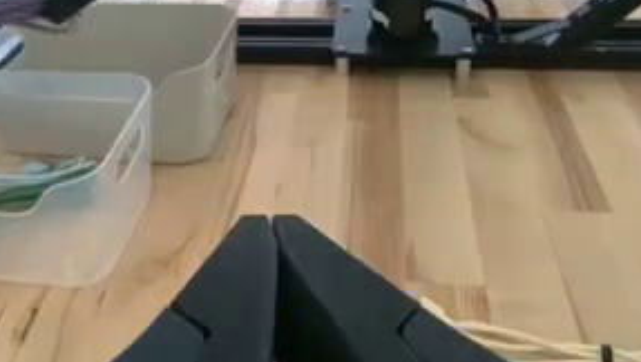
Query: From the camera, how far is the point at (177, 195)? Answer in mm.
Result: roughly 510 mm
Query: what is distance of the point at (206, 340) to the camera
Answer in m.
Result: roughly 0.068 m
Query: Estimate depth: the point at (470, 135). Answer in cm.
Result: roughly 57.9 cm
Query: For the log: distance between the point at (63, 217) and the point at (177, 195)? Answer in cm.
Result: roughly 12.3 cm
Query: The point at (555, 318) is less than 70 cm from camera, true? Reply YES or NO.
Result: YES
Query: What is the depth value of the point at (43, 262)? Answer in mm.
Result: roughly 416 mm
